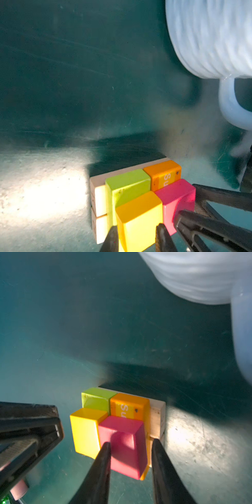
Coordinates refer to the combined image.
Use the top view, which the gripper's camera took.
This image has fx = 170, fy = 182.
Euclidean distance, fingertips → the yellow-green bar at (126,182)? Round it. Tell me briefly.
Close to 3 centimetres.

How distant is the orange cube at (163,175) from the gripper fingertips? Round it. Tell me briefly.
My estimate: 5 centimetres.

